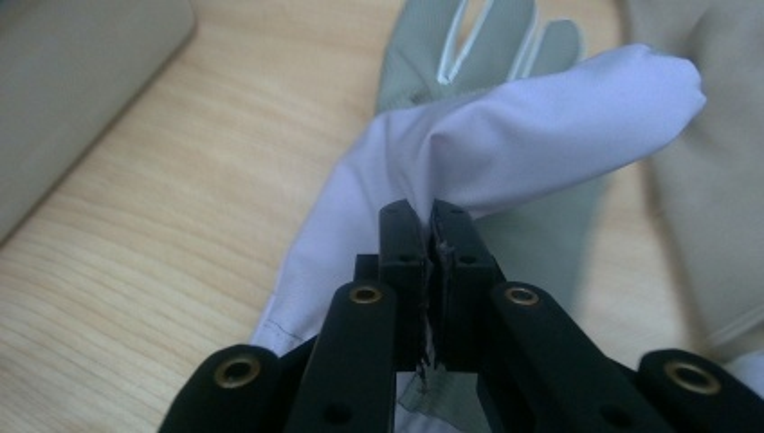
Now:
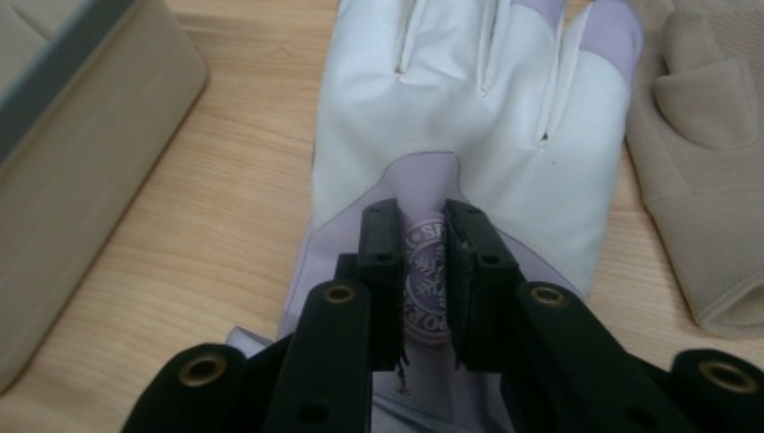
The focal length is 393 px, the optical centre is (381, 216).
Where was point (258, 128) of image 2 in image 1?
[243, 87]
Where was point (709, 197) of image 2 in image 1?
[729, 210]
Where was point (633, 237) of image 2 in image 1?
[643, 245]
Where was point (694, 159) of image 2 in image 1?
[716, 168]
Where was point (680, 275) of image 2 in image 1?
[692, 290]
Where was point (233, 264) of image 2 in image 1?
[195, 229]
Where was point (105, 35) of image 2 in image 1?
out of view
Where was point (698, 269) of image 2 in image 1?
[712, 286]
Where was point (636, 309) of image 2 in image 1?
[642, 323]
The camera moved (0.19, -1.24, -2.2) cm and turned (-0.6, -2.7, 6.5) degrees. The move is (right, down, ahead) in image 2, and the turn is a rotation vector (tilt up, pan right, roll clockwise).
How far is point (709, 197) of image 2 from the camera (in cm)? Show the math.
In image 1: (729, 210)
Lens distortion: small
With the camera's turn undone = (729, 210) rotated by (0.6, 2.7, -6.5) degrees = (760, 163)
Disparity in x = 760 − 709 = 51 px
Pixels from centre = 760 − 381 = 379 px
Depth = (focal length × move right − pixels from centre × move ahead) / disparity = (393 × 0.19 − 379 × (-2.2)) / 51 = (74.67 − (-833.8)) / 51 = 908.47 / 51 = 17.8 cm
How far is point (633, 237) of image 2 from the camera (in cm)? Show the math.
In image 1: (643, 245)
Lens distortion: small
With the camera's turn undone = (643, 245) rotated by (0.6, 2.7, -6.5) degrees = (672, 210)
Disparity in x = 672 − 633 = 39 px
Pixels from centre = 672 − 381 = 291 px
Depth = (focal length × move right − pixels from centre × move ahead) / disparity = (393 × 0.19 − 291 × (-2.2)) / 39 = (74.67 − (-640.2)) / 39 = 714.87 / 39 = 18.3 cm
